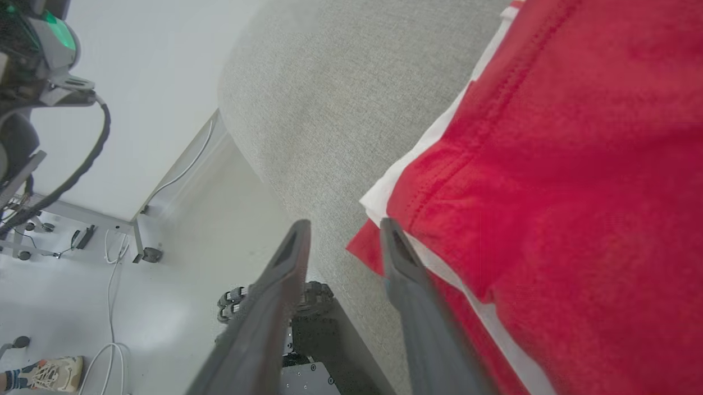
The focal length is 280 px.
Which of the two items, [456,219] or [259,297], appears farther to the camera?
[456,219]

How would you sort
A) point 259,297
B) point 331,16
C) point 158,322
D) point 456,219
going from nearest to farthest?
1. point 259,297
2. point 456,219
3. point 331,16
4. point 158,322

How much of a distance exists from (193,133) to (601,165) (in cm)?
121.7

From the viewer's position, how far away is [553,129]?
10.4 centimetres

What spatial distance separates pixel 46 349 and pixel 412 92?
1983 mm

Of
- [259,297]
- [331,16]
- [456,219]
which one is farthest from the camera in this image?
[331,16]

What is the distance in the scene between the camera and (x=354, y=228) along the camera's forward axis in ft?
0.602

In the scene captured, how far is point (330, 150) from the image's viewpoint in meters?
0.218

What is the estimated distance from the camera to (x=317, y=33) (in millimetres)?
286

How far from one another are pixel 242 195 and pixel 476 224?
94.0 centimetres

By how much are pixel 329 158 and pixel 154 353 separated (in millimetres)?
1024

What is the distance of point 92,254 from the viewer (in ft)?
4.370

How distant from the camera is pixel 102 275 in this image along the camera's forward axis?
1201mm

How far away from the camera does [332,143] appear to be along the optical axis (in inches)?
8.58

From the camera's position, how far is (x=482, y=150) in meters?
0.121

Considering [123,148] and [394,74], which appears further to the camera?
[123,148]

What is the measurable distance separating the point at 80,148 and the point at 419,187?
112.5 cm

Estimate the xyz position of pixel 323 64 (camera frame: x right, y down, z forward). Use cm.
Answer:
(-2.6, -12.1, 26.2)

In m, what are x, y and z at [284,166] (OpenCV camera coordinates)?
(-0.063, -0.029, 0.264)

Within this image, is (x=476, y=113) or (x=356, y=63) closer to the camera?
(x=476, y=113)

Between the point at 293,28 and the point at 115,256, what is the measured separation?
1394mm

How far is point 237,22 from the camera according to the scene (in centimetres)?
88.1

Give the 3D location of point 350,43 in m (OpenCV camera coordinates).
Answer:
(-0.001, -0.132, 0.246)
